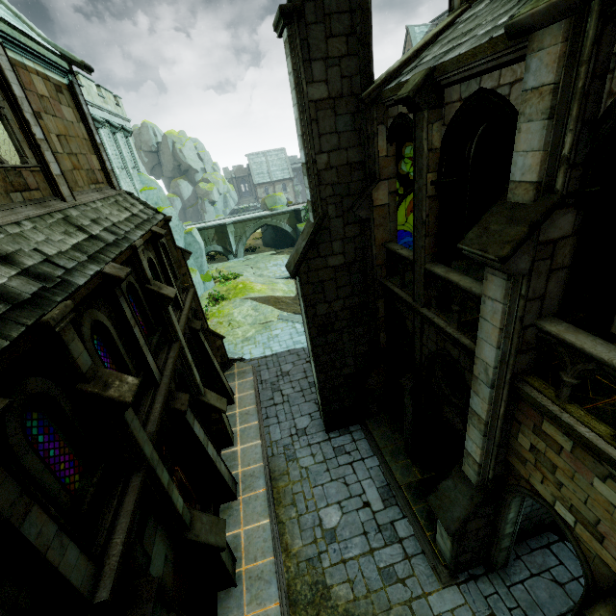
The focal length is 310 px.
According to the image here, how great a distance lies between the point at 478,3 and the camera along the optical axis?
7559 mm

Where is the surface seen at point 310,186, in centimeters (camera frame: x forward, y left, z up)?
(924, -7, 365)

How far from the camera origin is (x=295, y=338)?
68.5 ft

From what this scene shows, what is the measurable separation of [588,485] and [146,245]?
13086 mm

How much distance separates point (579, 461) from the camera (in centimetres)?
492

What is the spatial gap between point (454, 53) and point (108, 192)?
11556 mm

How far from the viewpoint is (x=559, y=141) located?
13.1ft

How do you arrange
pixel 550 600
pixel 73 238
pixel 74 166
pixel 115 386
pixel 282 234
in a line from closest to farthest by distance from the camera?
pixel 115 386
pixel 73 238
pixel 550 600
pixel 74 166
pixel 282 234

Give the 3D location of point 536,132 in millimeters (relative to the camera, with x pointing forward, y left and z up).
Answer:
(4113, -3053, 2346)

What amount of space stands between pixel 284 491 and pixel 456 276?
9.76 meters

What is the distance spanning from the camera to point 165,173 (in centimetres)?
6406

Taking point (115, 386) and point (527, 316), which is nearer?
point (527, 316)

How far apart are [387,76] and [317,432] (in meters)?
13.0

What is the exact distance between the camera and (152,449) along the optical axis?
677 cm

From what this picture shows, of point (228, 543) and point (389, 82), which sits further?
point (228, 543)

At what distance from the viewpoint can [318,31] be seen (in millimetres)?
7621

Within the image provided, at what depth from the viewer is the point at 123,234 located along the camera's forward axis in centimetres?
940

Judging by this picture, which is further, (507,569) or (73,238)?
(507,569)

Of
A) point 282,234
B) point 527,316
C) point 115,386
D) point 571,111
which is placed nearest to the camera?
point 571,111

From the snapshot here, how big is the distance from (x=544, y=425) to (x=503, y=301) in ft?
7.93

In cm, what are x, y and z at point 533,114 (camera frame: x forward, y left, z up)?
(409, -300, 258)

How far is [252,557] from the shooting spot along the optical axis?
947 cm

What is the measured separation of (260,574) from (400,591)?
4.00m
